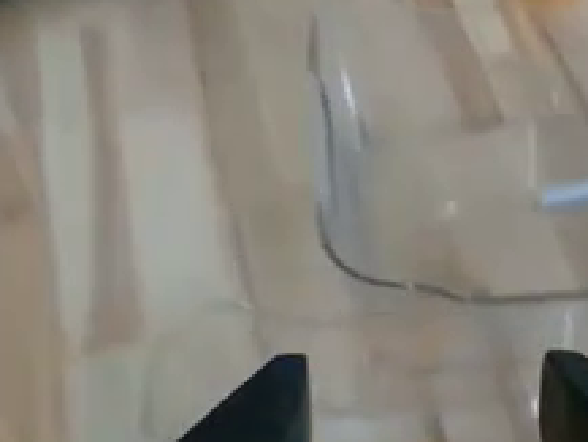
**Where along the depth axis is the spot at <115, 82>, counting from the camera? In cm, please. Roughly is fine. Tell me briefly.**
Estimated at 56 cm.

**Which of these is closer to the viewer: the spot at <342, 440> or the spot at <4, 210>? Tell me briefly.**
That would be the spot at <342, 440>.

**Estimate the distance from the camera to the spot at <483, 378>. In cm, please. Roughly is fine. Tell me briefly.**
Maybe 42 cm.

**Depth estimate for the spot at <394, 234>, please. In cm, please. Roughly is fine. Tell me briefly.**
Roughly 47 cm from the viewpoint.

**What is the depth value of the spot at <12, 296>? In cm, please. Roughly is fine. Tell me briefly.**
About 48 cm from the camera.

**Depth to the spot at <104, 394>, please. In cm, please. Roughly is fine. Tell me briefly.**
I'd say 45 cm.

